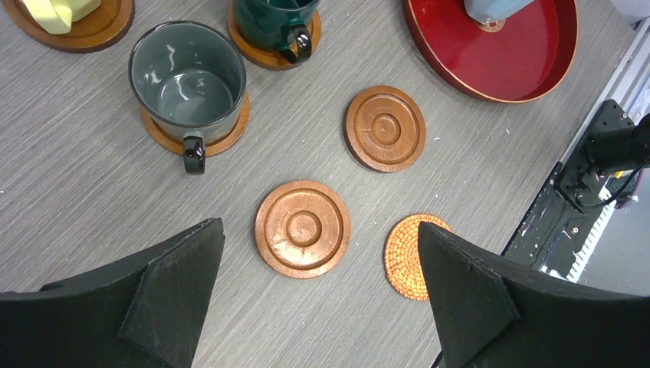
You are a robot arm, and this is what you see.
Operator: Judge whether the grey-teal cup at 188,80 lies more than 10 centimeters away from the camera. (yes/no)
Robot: Yes
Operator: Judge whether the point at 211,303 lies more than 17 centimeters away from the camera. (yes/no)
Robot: Yes
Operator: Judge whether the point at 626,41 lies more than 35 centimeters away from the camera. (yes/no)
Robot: Yes
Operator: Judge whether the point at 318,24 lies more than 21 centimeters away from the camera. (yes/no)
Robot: Yes
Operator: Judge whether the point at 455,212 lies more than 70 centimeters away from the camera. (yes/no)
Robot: No
